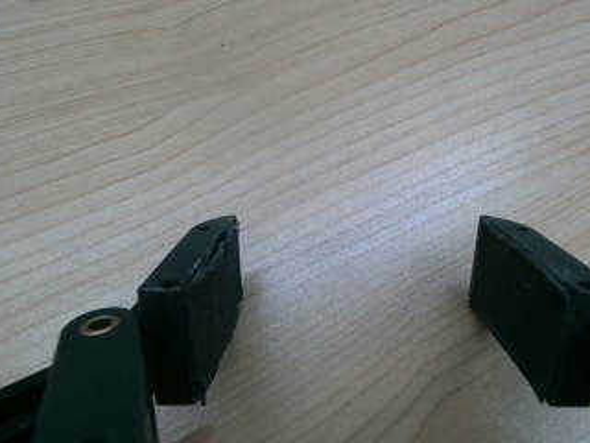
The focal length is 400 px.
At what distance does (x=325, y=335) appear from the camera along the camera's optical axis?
4.05 inches

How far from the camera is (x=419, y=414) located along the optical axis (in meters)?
0.092

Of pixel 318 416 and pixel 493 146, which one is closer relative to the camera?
pixel 318 416

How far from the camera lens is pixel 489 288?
0.270 feet

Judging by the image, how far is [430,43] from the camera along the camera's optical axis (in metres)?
0.157

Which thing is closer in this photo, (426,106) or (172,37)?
(426,106)

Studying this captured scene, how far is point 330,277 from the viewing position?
11.1 centimetres

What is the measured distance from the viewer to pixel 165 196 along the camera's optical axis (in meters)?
0.127

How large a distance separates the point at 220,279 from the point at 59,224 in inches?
2.78

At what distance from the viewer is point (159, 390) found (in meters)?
0.072

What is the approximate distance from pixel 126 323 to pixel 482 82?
14.3 cm

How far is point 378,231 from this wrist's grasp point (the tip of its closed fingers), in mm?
11

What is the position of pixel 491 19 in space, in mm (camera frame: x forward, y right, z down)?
(163, 83, -85)

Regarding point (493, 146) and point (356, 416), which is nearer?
point (356, 416)

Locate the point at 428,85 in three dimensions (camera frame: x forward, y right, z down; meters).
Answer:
(0.145, 0.050, -0.050)

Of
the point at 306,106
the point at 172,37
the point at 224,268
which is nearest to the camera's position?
the point at 224,268

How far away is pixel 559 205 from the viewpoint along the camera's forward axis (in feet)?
0.385

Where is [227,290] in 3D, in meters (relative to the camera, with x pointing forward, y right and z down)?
(0.087, -0.014, 0.015)

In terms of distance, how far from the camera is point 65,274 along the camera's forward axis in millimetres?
116

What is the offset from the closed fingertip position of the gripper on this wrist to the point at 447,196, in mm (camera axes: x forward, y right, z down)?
(9, 31, -15)

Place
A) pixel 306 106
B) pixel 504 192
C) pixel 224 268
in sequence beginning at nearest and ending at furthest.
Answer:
pixel 224 268 → pixel 504 192 → pixel 306 106

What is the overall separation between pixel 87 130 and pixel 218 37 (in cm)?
6.3

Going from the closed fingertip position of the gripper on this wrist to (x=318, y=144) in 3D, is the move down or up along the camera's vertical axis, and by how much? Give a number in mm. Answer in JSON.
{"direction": "up", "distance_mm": 33}

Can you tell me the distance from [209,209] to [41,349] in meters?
0.056

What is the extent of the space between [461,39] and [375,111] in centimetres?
5.5

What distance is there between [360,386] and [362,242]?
0.039 metres

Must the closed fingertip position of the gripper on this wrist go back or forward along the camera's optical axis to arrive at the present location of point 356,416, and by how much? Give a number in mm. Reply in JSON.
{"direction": "back", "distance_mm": 20}
